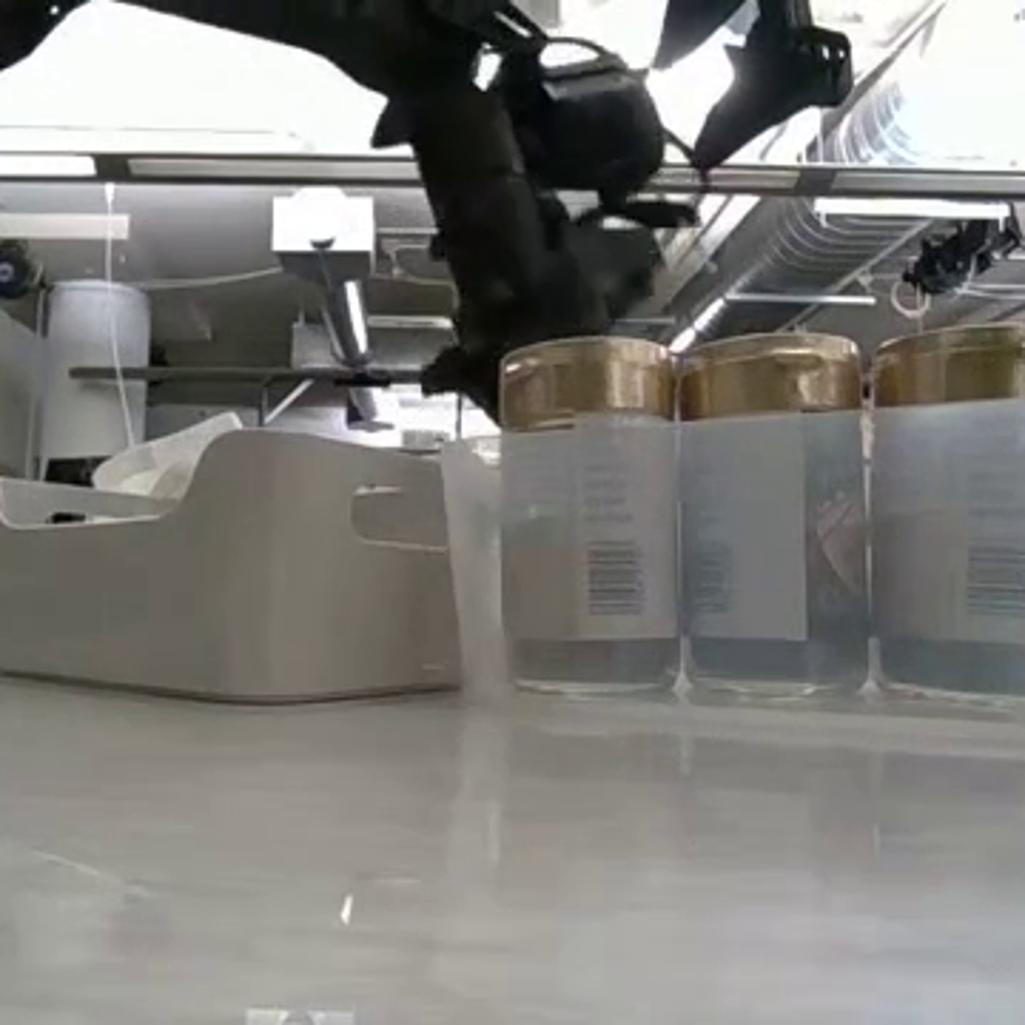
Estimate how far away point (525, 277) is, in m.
0.42
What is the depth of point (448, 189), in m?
0.48
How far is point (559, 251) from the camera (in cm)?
39.8
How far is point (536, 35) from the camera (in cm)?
47.7
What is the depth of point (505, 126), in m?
0.48
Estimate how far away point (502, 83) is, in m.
0.50
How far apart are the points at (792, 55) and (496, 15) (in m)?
0.15
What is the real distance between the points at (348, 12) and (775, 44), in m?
0.21
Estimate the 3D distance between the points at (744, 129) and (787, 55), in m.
0.05
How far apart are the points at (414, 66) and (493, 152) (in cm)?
6.9
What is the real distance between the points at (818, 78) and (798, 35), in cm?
3.2
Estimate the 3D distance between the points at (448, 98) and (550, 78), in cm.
7.0
